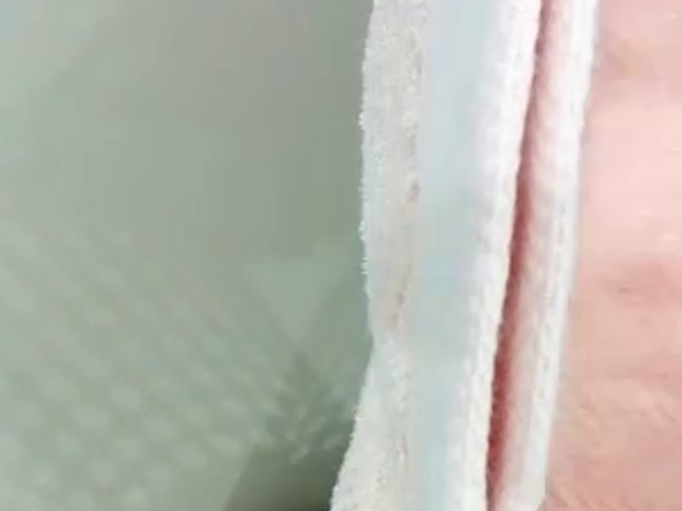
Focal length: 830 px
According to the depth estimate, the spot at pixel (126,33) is 40.3 centimeters from the camera.
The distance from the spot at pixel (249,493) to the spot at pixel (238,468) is 1.7 centimeters.
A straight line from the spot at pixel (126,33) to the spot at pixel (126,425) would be 20.5 centimeters long.
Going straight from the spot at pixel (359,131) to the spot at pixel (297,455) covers 18.1 centimeters.
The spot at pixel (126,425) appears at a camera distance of 43.1 centimeters.
